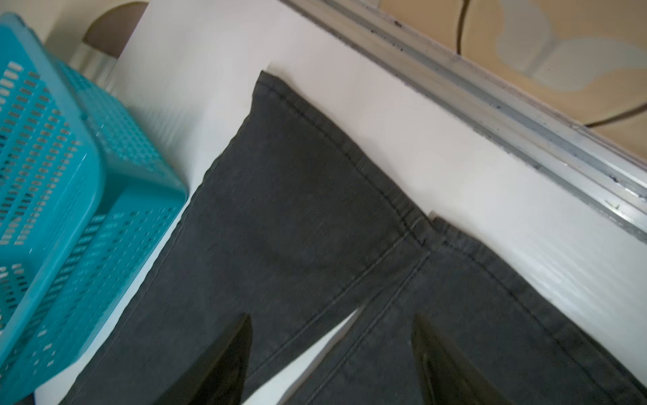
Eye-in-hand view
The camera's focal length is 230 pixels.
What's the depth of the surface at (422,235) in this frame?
6.9 inches.

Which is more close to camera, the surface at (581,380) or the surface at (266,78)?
The surface at (581,380).

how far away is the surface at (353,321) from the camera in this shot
7.6 inches.

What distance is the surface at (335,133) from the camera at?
8.3 inches.

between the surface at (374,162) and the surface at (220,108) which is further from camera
The surface at (220,108).

